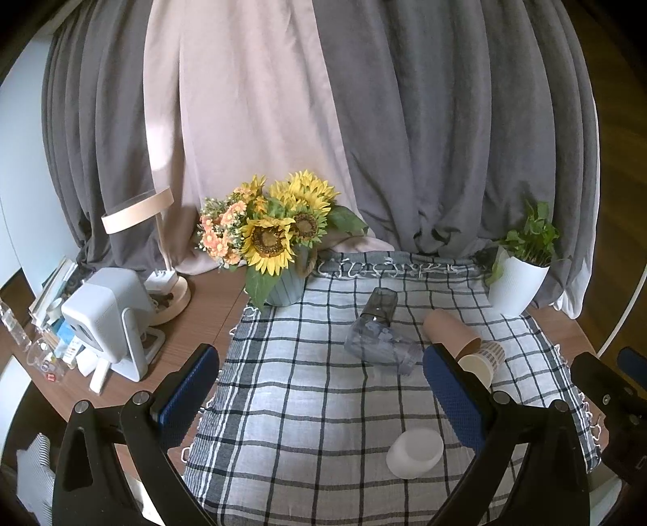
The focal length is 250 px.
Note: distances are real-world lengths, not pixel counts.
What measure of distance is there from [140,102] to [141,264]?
523mm

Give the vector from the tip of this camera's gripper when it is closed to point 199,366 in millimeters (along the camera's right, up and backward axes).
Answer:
(-49, -2, 44)

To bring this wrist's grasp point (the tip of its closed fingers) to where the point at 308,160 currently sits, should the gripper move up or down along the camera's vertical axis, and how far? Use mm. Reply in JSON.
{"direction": "up", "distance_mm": 284}

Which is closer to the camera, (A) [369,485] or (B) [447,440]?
(A) [369,485]

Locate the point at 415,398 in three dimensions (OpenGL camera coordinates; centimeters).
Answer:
(15.1, -19.9, -34.3)

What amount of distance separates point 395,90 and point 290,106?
0.217m

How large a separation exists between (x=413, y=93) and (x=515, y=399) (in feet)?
2.023

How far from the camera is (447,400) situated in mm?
82

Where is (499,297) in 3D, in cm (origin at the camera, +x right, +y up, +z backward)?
(42.0, -5.5, -47.5)

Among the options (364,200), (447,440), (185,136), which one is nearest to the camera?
(447,440)

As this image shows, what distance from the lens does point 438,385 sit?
0.092m

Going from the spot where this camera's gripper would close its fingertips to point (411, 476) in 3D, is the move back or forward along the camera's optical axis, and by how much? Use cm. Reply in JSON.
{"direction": "forward", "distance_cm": 9.6}

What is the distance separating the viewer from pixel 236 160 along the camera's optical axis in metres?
0.487

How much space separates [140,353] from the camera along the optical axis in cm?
35.7

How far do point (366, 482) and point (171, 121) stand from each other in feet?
2.643

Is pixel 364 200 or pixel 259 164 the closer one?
pixel 259 164

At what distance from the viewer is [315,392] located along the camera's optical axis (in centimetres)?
36.7

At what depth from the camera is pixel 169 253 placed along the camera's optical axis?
651mm

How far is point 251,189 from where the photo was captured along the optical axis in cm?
42.1

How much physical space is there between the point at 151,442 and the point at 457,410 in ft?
0.340

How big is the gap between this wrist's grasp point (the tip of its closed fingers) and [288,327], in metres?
0.376

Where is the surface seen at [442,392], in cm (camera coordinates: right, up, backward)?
(5.1, -5.0, -8.8)

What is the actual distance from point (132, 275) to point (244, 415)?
0.311 metres

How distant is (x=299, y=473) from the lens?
25.5cm

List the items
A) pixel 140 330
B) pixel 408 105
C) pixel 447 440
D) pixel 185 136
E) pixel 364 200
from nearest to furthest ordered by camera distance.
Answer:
1. pixel 447 440
2. pixel 140 330
3. pixel 408 105
4. pixel 185 136
5. pixel 364 200

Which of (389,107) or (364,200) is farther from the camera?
(364,200)

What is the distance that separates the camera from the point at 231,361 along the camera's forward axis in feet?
1.382
